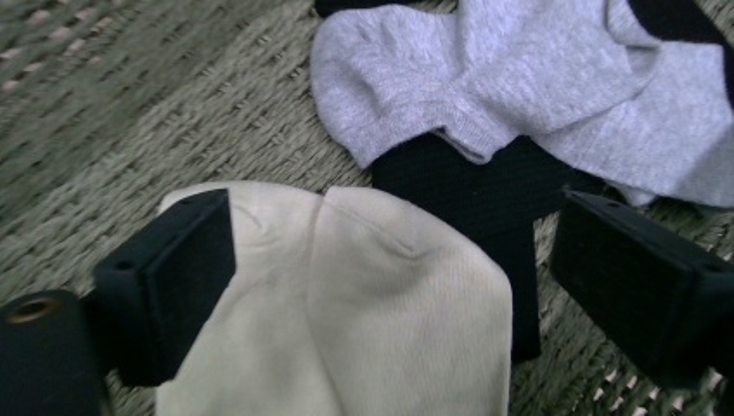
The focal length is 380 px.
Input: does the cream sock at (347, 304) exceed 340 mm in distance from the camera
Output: nope
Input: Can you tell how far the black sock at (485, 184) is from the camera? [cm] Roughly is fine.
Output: 15
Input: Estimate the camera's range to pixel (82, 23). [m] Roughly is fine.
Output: 0.15
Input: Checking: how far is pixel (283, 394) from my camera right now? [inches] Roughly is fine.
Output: 6
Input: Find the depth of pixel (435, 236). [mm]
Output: 141
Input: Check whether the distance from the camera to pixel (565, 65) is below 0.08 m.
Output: nope
